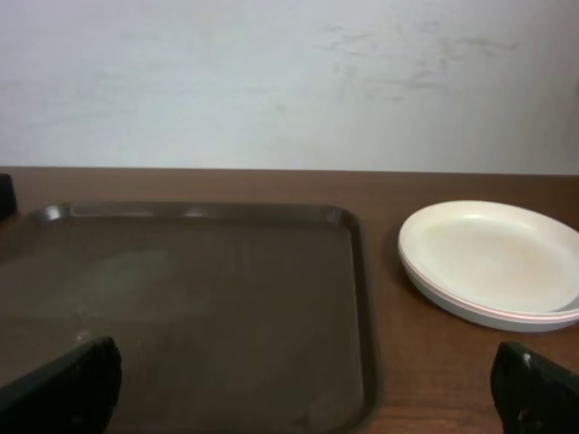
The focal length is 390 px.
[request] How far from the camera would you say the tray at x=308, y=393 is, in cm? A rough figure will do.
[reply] 27 centimeters.
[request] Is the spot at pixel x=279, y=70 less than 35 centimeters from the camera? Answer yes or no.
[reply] No.
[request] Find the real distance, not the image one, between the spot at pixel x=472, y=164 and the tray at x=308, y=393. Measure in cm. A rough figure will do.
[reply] 47 centimeters.
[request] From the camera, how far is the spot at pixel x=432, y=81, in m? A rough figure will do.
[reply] 0.55 meters.
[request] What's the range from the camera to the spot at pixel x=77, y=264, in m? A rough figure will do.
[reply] 0.42 meters.
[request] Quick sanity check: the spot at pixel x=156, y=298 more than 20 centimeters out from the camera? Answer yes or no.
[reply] Yes.
